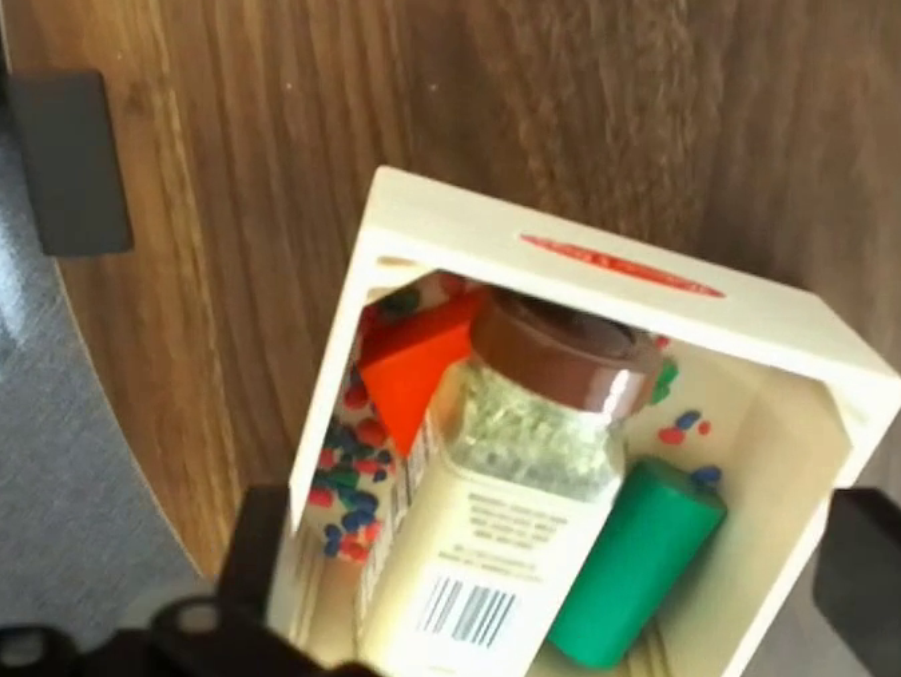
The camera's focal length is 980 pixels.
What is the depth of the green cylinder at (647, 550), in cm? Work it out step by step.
Real span ~ 6.5 cm
Opposite edges: (589, 668), (686, 474)
Span in pixels = sqrt((686 - 589)**2 + (668 - 474)**2) = 217 px
Distance from the camera = focal length * real span / span in pixels = 980 * 6.5 / 217 = 29.4 cm
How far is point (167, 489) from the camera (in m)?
0.324
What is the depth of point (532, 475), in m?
0.225
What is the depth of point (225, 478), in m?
0.321
